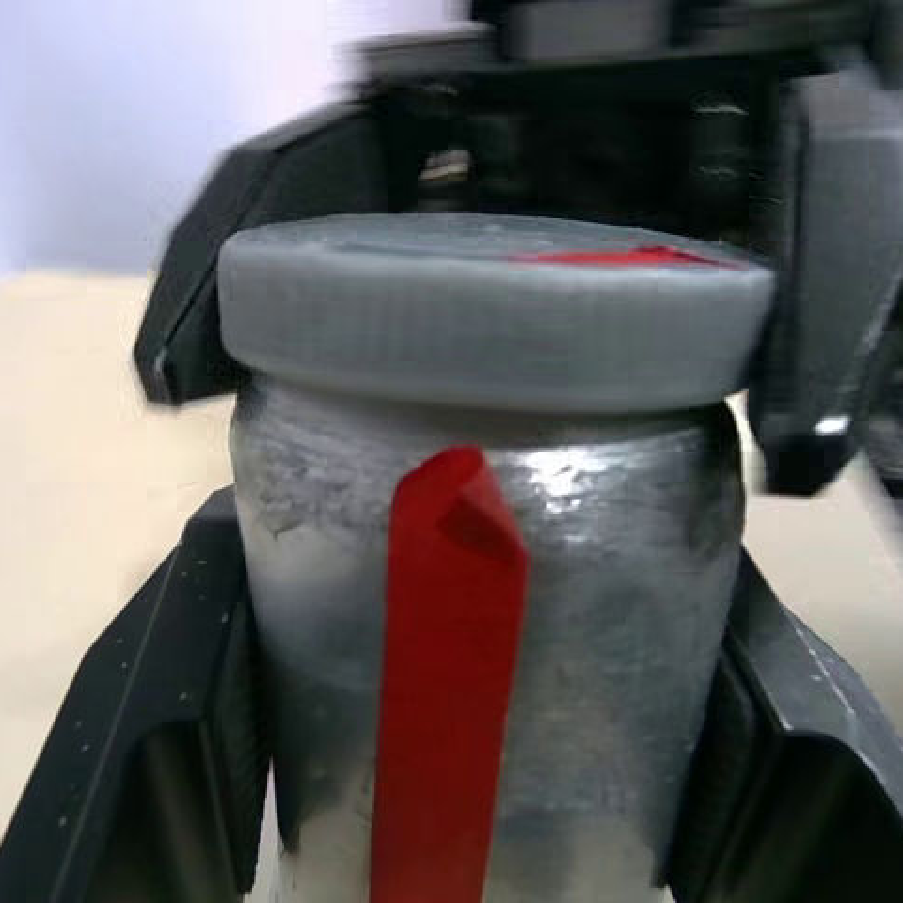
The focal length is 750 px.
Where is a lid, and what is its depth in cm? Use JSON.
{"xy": [444, 309], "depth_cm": 5.3}
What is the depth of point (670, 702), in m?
0.061
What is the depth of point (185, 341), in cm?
6.7
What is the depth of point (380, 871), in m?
0.062
